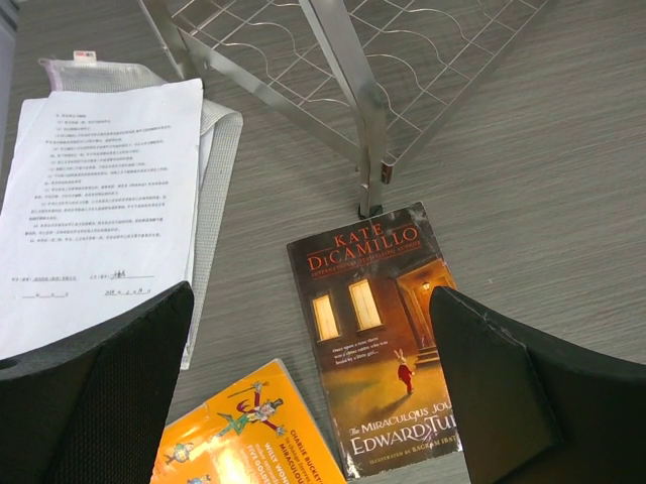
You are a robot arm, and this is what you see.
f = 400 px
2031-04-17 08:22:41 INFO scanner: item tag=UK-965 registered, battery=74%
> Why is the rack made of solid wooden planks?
It isn't; it's metal with wire mesh.
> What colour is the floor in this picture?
The floor is grey.
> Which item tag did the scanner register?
The scanner registered item tag UK-965.
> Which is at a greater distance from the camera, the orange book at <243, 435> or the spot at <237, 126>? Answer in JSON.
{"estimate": "spot at <237, 126>"}
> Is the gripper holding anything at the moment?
No, the gripper's jaws are open and nothing is held between them.
